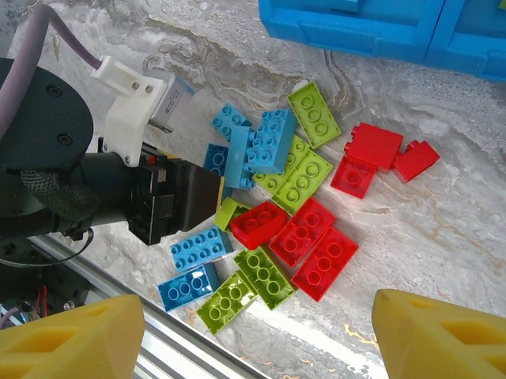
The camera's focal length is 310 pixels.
With scissors working down from the picture's top, which of the lime green brick at column 319, row 124 or the small red lego at column 311, row 220 do they reach first? Answer in JSON. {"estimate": "the lime green brick"}
If the photo were cut vertically halfway between the lime green brick at column 319, row 124 and the light blue brick at column 198, row 283, would the lime green brick at column 319, row 124 be on the right or left piece? Answer in JSON. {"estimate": "right"}
Which way should a wrist camera swing, left or right, to re-center its view from the lime green brick at column 319, row 124 to the light blue brick at column 198, row 283? Answer in JSON. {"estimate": "left"}
